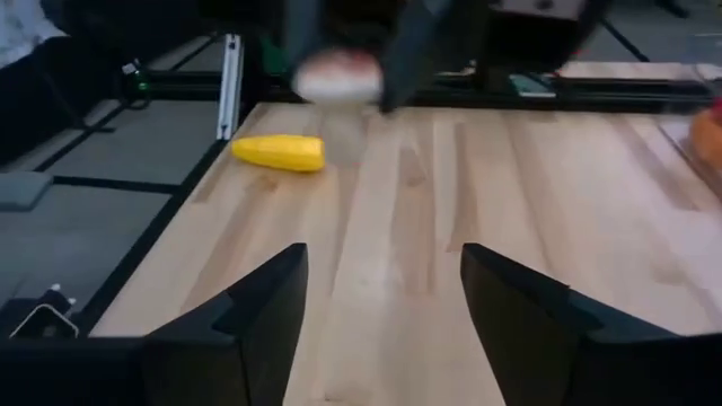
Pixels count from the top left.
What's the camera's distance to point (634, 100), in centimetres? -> It's roughly 50.6 cm from the lens.
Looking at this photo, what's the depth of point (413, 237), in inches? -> 14.0 in.
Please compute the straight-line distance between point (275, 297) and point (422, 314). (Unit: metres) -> Around 0.240 m, point to point.
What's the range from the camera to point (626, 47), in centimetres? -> I'd say 282.9 cm.
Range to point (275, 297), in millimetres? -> Maybe 73 mm.
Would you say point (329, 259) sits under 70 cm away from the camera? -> Yep.
